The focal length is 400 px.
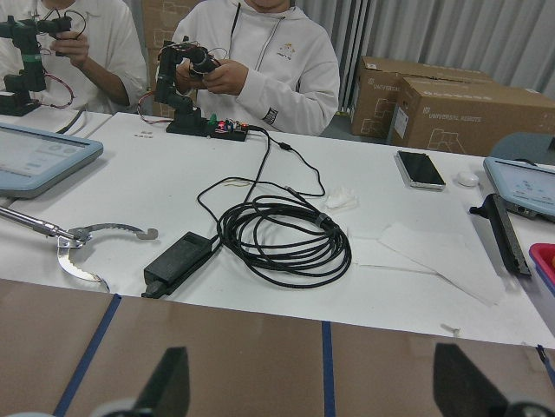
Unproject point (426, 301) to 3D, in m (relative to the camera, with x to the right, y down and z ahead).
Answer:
(0.219, 0.139, 0.602)

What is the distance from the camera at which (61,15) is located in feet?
3.972

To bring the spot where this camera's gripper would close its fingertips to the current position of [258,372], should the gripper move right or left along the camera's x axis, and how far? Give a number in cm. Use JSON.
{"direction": "left", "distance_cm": 3.2}

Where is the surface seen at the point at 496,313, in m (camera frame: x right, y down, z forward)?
(0.322, 0.155, 0.596)

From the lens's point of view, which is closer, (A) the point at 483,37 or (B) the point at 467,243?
(B) the point at 467,243

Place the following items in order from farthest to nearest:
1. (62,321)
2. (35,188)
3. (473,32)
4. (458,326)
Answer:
(473,32) > (35,188) > (458,326) > (62,321)

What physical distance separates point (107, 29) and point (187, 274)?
105.6 centimetres

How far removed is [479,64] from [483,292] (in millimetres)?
2923

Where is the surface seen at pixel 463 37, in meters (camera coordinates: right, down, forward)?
(1.337, -1.239, 2.920)

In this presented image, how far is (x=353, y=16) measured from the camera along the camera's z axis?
2.854 metres

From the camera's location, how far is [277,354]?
416 millimetres

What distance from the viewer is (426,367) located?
419 mm

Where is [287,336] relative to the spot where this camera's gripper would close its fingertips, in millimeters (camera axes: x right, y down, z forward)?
(-3, 80, 275)

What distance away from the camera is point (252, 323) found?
44.5cm

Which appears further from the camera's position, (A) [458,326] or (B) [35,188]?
(B) [35,188]

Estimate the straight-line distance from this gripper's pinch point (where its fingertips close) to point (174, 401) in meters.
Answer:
0.056

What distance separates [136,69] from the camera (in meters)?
1.385

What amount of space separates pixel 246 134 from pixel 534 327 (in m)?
0.723

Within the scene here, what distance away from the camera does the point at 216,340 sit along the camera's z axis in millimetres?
423

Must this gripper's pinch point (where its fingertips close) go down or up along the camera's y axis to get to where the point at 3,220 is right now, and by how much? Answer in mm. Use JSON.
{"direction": "up", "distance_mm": 38}

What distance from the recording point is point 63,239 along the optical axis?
0.610 meters

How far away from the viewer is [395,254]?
0.687 metres

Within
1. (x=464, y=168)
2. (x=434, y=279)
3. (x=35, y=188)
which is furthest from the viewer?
(x=464, y=168)

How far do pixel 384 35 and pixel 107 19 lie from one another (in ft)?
7.230

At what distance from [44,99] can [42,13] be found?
37.4cm

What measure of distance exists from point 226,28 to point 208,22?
0.066 metres

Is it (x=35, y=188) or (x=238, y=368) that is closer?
(x=238, y=368)
